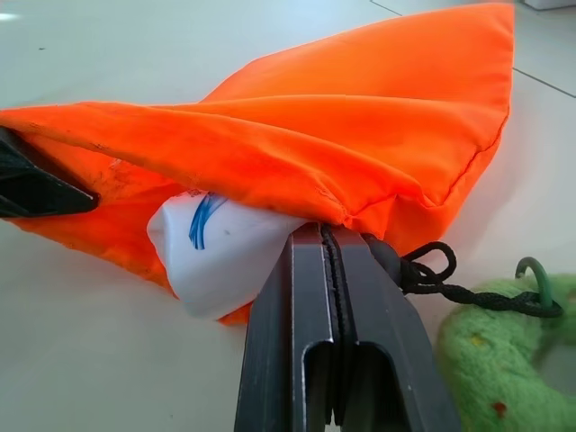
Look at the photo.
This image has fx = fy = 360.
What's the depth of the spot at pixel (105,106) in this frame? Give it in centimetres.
About 10.6 centimetres.
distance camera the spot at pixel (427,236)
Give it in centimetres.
The camera is 12.0 centimetres from the spot at pixel (427,236).
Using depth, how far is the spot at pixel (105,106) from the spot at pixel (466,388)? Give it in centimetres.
The distance is about 13.1 centimetres.
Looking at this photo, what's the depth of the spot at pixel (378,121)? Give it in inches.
Maybe 5.0 inches.
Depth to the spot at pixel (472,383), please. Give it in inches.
Somewhere near 3.8 inches.
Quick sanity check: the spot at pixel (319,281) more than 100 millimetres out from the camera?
No
